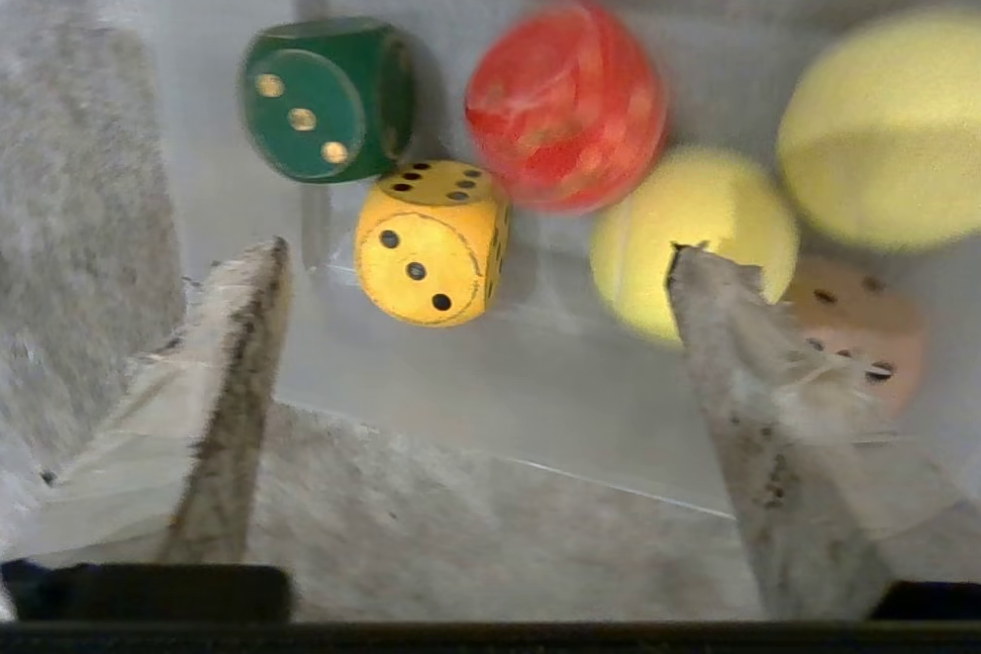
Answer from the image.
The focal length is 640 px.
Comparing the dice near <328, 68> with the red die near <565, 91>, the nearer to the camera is the red die.
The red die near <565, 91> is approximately 5.1 cm in width.
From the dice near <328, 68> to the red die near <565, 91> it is 7.5 cm.
